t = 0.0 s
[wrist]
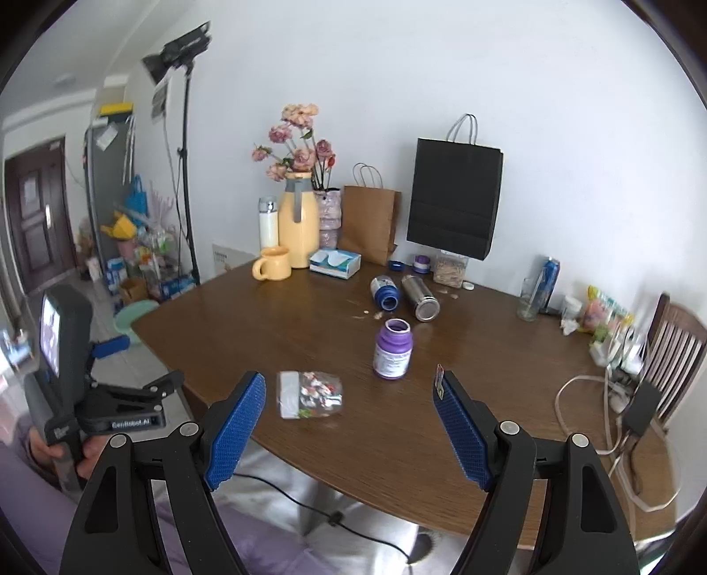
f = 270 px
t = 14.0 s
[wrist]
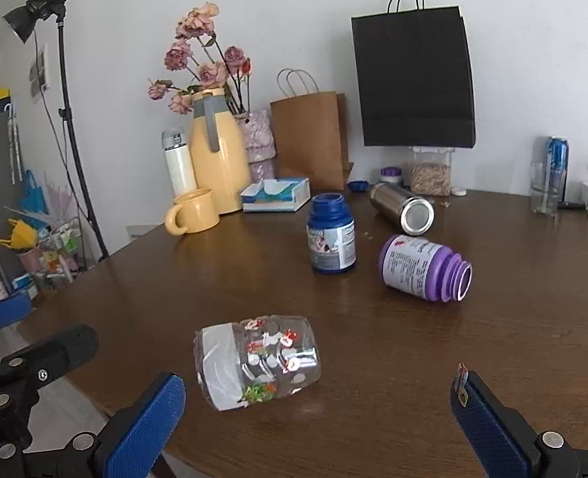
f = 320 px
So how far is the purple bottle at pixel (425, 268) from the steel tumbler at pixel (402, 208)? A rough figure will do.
8 inches
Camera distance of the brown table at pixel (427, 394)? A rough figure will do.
9 inches
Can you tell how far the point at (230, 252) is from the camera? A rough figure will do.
22 inches
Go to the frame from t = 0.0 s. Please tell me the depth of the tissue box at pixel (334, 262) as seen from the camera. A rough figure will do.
31 inches
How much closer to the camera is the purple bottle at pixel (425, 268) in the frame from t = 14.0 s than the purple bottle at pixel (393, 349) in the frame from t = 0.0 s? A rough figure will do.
5 inches
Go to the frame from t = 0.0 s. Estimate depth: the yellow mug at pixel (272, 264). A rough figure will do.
30 inches
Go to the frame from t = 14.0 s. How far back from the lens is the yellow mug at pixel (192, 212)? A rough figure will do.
26 inches
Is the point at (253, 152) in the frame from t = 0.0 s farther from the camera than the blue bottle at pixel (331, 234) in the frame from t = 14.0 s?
Yep
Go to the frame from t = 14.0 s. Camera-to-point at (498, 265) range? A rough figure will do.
15 inches
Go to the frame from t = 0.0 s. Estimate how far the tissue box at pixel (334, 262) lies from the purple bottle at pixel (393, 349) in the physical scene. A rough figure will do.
16 inches
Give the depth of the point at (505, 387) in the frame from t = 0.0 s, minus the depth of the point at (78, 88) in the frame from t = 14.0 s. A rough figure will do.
-32 inches
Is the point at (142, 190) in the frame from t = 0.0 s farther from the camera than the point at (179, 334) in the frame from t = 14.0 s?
Yep
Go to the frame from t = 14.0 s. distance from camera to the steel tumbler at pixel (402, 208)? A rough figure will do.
19 inches
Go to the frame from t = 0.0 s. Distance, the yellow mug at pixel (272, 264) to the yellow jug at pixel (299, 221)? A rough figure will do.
6 inches
